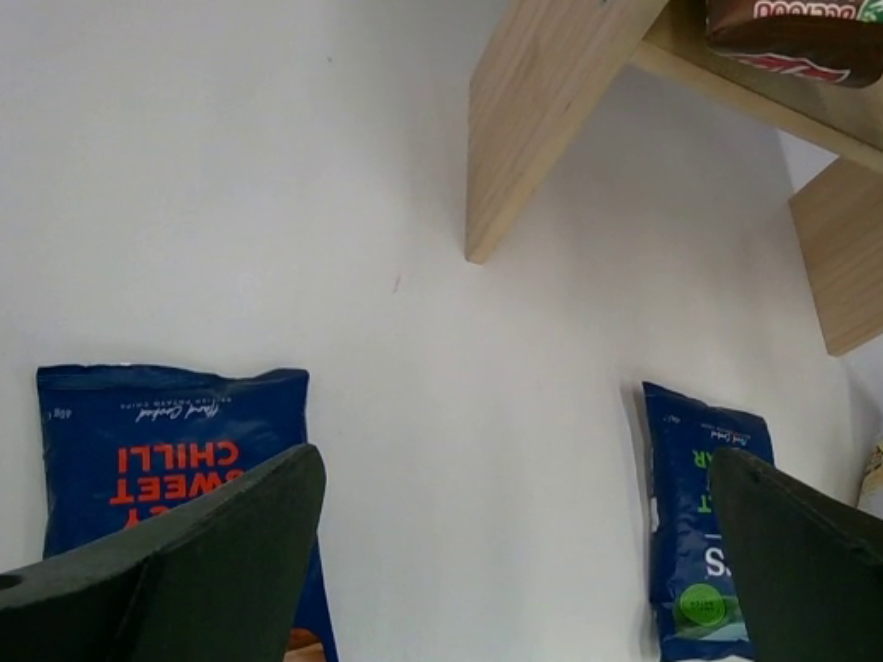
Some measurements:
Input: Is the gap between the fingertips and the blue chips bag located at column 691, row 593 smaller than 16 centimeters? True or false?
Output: False
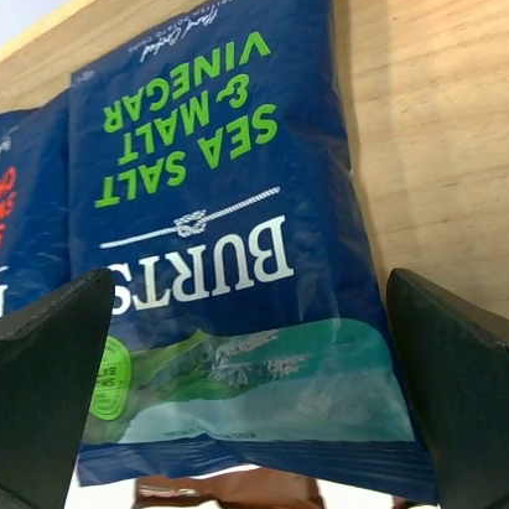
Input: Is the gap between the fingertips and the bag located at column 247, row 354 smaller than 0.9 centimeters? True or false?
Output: False
